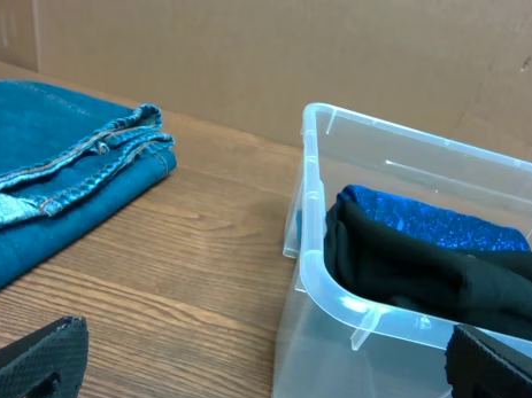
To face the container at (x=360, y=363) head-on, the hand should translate 5 cm right and 7 cm down.
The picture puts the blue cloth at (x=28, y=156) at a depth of 34 cm.
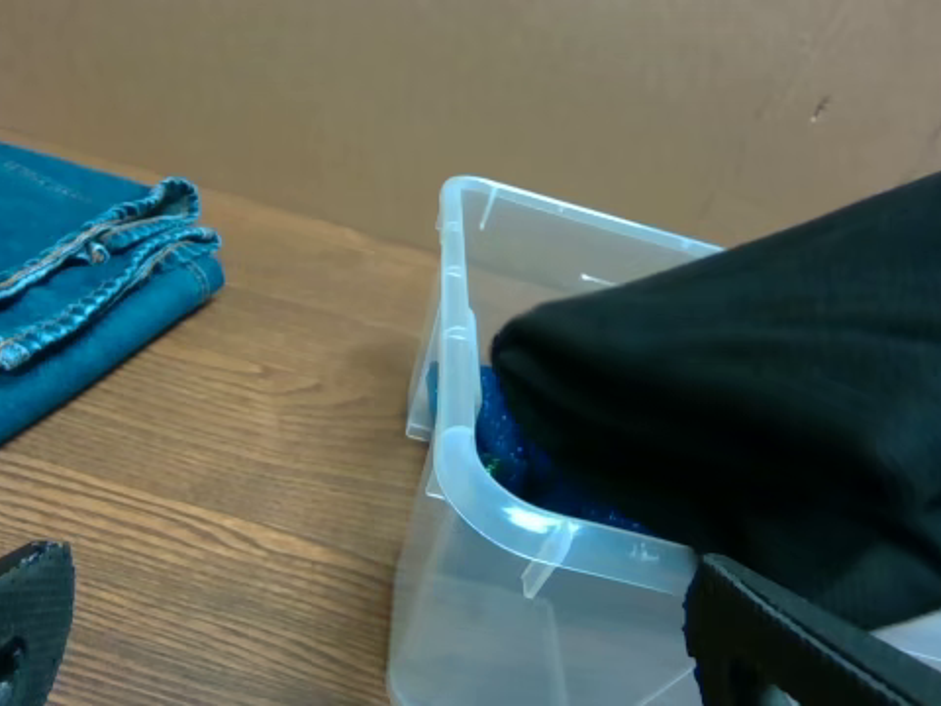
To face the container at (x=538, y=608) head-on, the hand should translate 5 cm right and 7 cm down.
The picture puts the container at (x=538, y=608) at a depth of 17 cm.
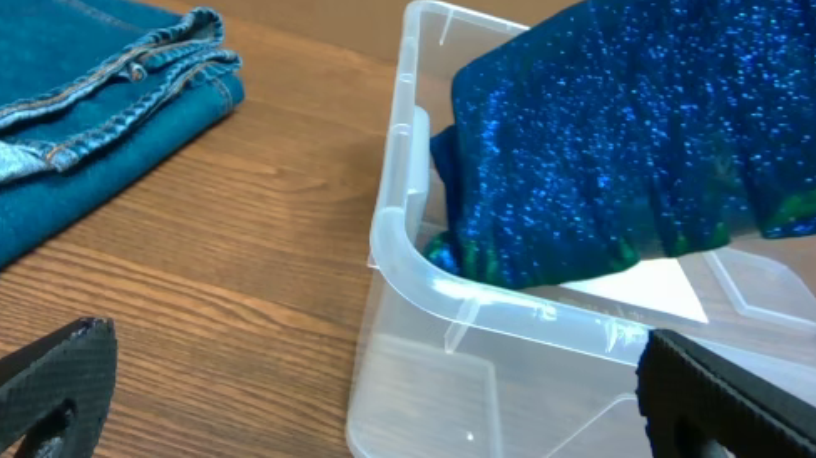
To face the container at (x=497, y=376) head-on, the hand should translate 4 cm right and 7 cm down.
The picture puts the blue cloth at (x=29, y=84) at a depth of 34 cm.
